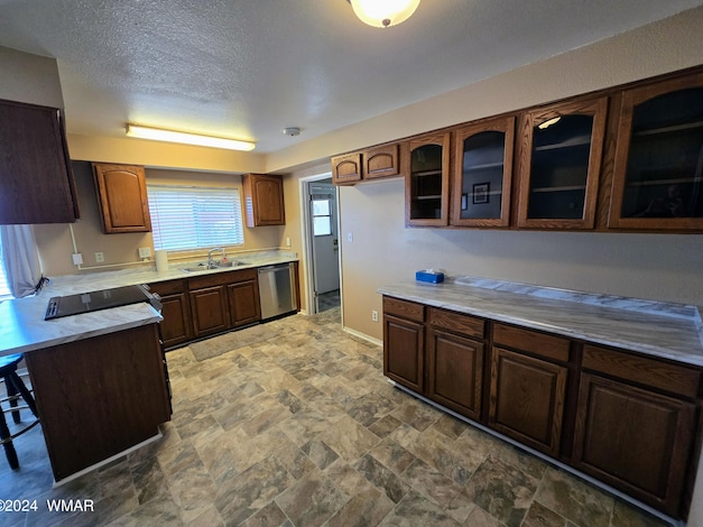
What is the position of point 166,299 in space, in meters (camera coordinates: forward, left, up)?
(3.37, 2.15, -0.42)

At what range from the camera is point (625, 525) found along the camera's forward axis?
143 cm

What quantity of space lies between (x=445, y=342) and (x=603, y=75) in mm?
1842

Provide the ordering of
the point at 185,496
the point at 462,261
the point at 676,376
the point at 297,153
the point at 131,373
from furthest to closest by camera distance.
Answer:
the point at 297,153 > the point at 462,261 > the point at 131,373 > the point at 185,496 > the point at 676,376

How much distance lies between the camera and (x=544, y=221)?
1.84m

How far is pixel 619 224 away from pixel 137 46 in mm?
2774

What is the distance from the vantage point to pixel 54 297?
8.13 feet

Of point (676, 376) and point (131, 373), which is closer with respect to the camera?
point (676, 376)

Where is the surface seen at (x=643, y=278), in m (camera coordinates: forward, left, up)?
(1.77, -1.77, -0.09)

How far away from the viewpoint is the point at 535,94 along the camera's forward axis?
6.00ft

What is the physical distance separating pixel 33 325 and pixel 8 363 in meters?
0.31

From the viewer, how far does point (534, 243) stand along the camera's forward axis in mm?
2164

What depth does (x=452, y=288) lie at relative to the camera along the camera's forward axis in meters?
2.42

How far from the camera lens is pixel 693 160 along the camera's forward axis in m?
1.43

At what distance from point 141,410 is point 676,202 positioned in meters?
3.39

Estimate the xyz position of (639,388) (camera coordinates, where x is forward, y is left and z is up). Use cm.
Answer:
(142, -140, -61)

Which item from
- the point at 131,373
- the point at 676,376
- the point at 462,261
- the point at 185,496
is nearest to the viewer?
the point at 676,376

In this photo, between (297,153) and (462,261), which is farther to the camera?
(297,153)

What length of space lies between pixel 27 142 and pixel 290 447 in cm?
244

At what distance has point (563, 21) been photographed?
56.0 inches

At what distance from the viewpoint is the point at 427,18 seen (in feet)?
4.52

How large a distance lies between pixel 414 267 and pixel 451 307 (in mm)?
950

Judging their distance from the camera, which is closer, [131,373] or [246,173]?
[131,373]
